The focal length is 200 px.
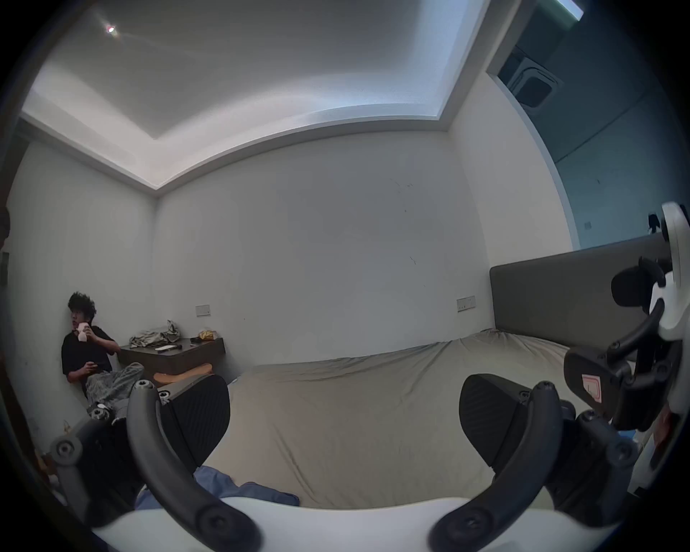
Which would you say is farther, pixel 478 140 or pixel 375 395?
pixel 478 140

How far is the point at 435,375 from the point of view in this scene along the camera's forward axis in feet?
3.010

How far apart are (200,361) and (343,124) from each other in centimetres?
218.6

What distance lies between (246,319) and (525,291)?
2036mm

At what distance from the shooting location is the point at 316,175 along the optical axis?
60.59 inches

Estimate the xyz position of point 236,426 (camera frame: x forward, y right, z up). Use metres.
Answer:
(0.628, -0.460, -0.634)

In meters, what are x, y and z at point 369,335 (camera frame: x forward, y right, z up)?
(1.443, 0.177, -0.431)

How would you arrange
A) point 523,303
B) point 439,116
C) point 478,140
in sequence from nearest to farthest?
point 523,303
point 478,140
point 439,116

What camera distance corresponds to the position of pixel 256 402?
2.817 feet

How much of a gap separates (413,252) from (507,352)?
95.2 cm

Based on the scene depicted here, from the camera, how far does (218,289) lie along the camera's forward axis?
4.978ft

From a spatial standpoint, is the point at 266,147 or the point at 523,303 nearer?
the point at 523,303

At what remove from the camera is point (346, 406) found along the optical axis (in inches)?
31.17

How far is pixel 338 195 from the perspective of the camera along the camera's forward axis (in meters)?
1.519

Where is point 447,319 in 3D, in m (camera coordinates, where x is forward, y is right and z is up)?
(1.420, 0.786, -0.329)

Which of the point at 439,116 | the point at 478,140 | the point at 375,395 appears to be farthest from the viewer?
the point at 439,116

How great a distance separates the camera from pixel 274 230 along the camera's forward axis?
1524 millimetres

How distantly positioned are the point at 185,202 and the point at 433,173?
2.406 metres

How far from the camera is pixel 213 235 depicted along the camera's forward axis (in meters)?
1.551

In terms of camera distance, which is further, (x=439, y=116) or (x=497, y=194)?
(x=439, y=116)

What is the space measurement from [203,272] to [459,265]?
214.6 centimetres

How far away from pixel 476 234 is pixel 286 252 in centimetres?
154.3

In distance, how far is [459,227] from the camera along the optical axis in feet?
4.794
